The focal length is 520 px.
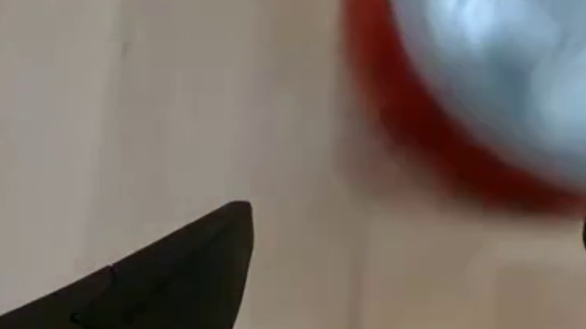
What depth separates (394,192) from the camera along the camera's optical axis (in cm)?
17.4

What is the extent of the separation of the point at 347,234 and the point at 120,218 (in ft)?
0.24

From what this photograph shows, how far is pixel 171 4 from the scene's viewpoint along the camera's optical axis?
0.610 feet

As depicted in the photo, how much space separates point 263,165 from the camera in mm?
178

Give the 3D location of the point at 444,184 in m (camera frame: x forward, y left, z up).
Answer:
(0.173, -0.052, -0.007)

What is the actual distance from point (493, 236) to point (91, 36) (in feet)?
0.50

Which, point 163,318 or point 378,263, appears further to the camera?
point 378,263

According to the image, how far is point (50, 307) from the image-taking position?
6.9 centimetres

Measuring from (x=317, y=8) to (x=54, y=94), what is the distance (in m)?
0.09

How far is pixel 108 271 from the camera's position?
3.08 inches

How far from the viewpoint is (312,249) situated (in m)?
0.17

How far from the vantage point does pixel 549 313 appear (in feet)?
0.55

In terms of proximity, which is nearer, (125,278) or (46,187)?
(125,278)

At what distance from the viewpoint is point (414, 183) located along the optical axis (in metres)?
0.17

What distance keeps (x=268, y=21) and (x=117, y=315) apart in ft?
0.44

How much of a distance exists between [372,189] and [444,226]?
1.08 inches

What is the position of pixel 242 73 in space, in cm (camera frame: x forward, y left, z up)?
(18.2, 1.6, 3.1)

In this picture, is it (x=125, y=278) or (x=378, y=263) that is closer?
(x=125, y=278)

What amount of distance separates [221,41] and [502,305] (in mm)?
131

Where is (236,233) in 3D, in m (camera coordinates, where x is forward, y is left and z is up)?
(0.099, 0.010, -0.012)

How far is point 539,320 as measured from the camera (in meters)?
0.17
